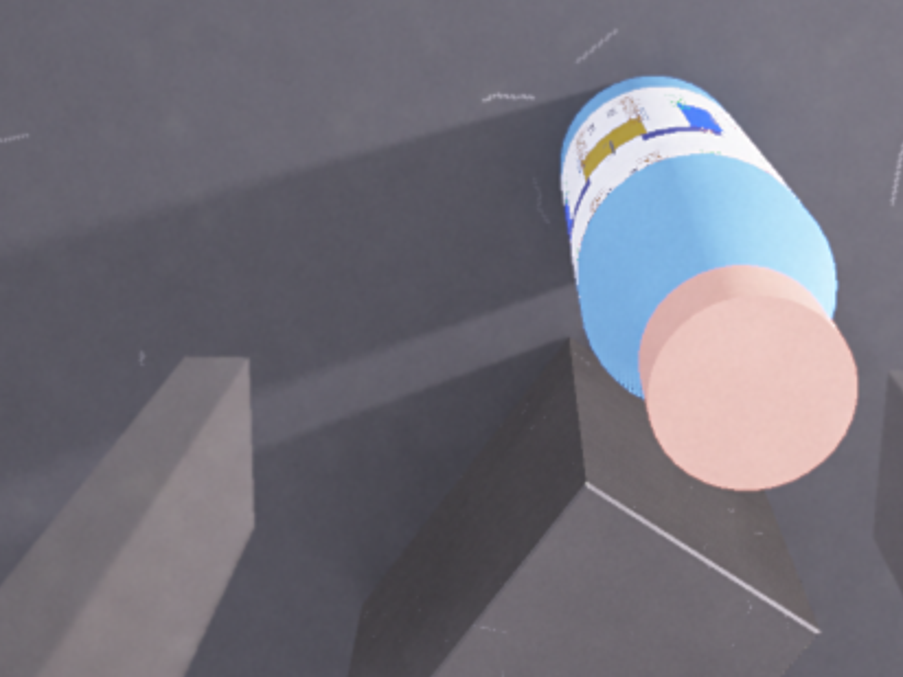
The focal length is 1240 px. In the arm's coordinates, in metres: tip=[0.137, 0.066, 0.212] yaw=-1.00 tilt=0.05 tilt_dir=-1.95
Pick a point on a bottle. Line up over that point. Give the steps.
Bottle: at (704, 285)
Going straight down, the gripper lands at: (534, 96)
Error right in the picture ≈ 0.022 m
Error up in the picture ≈ -0.002 m
Picture right, in the arm's axes = (cos(yaw), sin(yaw)) = (cos(-1.00), sin(-1.00)) = (0.540, -0.841)
Picture up, in the arm's axes = (-sin(yaw), cos(yaw)) = (0.841, 0.540)
Move = error right × picture right + error up × picture up = 0.022 × (0.540, -0.841) + (-0.002) × (0.841, 0.540) = (0.010, -0.020) m
New position = tip + move = (0.137, 0.066) + (0.010, -0.020) = (0.147, 0.046) m
Length of the move = √(0.010² + (-0.020)²) = 0.022 m
Lined up before moving (within 0.02 m)? 0.022 ≥ 0.02, so no
